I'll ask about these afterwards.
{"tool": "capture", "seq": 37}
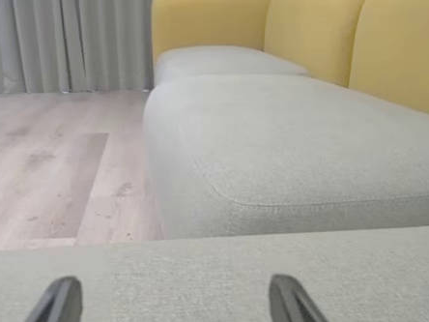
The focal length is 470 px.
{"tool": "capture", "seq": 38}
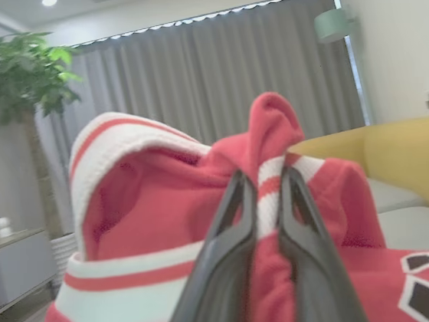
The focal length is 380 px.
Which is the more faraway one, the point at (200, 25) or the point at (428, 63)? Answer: the point at (200, 25)
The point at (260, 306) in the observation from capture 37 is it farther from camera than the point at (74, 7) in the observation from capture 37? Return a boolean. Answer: false
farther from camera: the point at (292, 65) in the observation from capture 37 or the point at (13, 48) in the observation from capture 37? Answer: the point at (13, 48) in the observation from capture 37
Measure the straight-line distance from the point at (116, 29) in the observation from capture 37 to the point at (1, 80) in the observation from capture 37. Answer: 0.92 m
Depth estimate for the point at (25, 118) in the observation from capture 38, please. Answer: 3.12 m
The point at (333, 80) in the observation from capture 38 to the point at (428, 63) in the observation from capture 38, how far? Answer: 1.54 m
